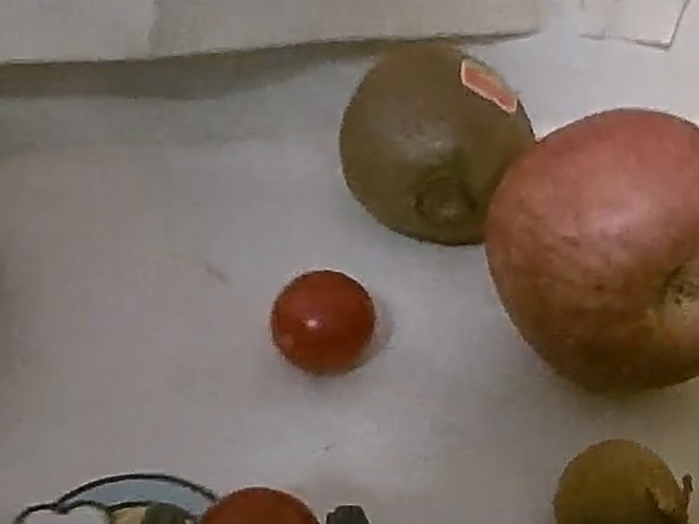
If the red apple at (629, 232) tows the brown kiwi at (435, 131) behind it, which way is the pair heading in the image, left or right?
Right.
To crop the cherry tomato at (323, 317) out of the photo while keeping the red apple, which edge should you trim from: top or bottom?
Bottom.
To set a sponge in the same half of the image as the red apple, should the robot put it in the right or left half?
Right.
If a visual-servo error is the brown kiwi's pixel position minus the cherry tomato at (323, 317)'s, does the x part of that error point left or right?
Right.
For a close-range photo scan at the same distance, which of the cherry tomato at (323, 317) or the red apple would take more shots to cover completely?
The red apple.
If a printer prints this photo starting from its bottom edge, which of the red apple or the brown kiwi gets printed first?
The red apple.
